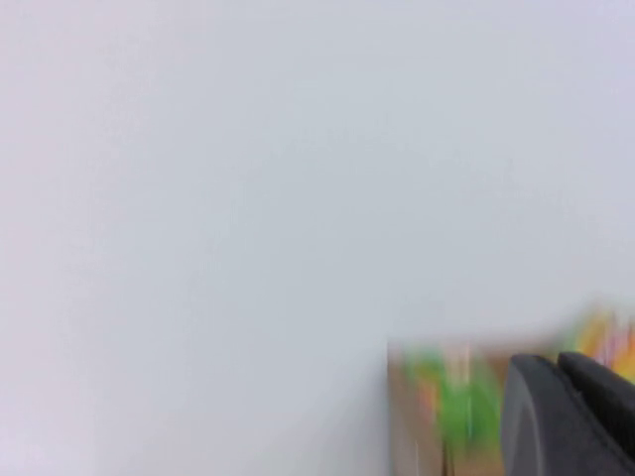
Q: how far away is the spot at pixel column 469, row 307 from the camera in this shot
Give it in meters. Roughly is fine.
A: 0.65 m
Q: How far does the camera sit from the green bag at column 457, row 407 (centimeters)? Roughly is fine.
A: 47 cm
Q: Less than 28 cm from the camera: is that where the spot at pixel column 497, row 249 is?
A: no
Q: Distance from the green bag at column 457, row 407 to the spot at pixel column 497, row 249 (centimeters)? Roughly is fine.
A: 23 cm
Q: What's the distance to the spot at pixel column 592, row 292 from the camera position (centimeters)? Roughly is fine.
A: 66 cm
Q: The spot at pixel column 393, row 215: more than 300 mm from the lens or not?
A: yes
